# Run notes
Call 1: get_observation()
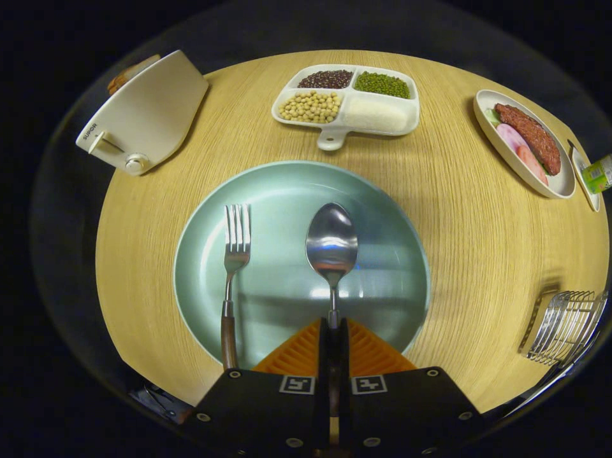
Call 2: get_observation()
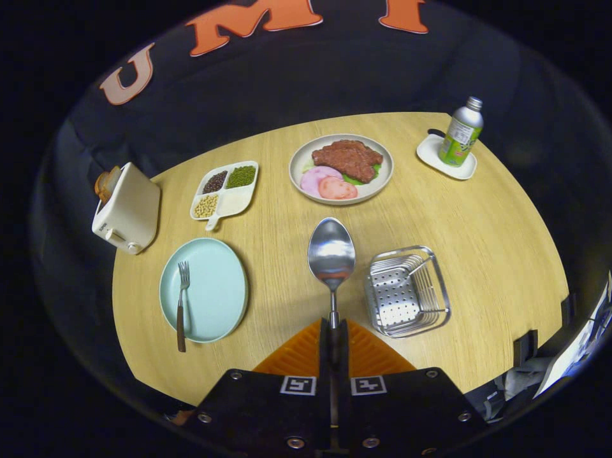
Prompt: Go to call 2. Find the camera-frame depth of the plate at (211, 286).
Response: About 33.0 cm.

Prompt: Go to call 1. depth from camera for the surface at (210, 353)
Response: About 13.7 cm.

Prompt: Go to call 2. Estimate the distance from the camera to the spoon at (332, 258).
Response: About 15.1 cm.

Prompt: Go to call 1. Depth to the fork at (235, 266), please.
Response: About 17.3 cm.

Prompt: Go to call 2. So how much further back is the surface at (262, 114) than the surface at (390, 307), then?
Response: About 28.7 cm.

